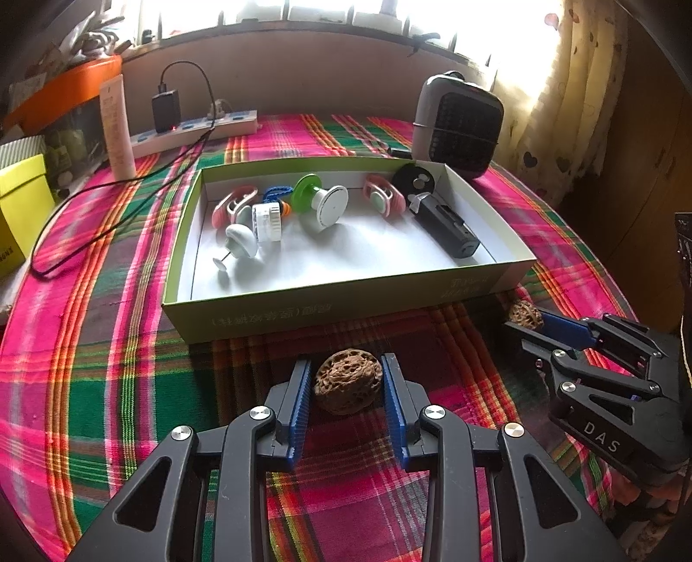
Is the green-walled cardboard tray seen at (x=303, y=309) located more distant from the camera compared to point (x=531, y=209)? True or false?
false
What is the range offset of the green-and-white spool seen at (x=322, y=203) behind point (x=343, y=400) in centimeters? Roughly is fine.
Around 8 cm deeper.
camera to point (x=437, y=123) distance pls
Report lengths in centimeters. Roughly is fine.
The depth is 25 cm.
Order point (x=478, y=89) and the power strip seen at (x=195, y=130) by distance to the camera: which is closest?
Point (x=478, y=89) sits closer.
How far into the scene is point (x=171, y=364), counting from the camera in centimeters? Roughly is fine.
About 12 cm.
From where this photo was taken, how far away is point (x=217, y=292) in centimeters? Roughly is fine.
Depth: 15 cm.
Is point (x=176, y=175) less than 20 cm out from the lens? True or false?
false
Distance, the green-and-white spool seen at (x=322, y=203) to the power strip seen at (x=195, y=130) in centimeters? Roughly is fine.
About 30 cm apart.
